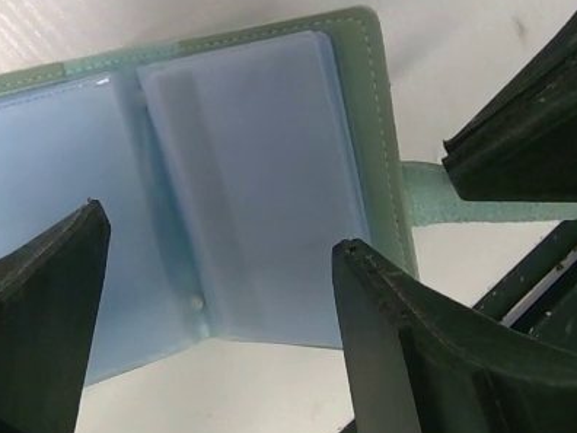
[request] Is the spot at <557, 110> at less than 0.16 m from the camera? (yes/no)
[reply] Yes.
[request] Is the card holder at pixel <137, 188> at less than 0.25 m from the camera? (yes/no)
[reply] Yes.
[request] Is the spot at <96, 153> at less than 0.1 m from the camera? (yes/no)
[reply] No.
